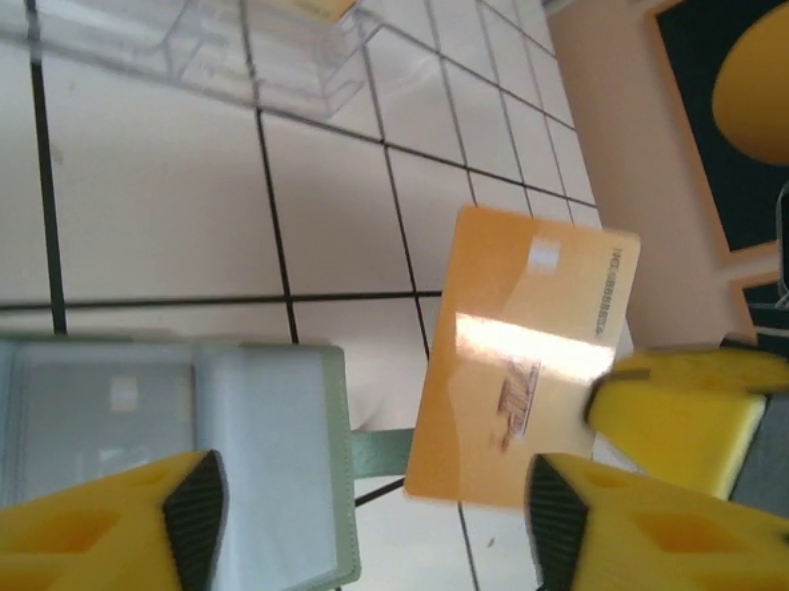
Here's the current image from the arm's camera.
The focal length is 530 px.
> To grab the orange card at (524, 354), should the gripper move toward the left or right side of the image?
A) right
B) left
A)
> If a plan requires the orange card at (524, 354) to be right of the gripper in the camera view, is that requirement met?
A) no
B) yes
B)
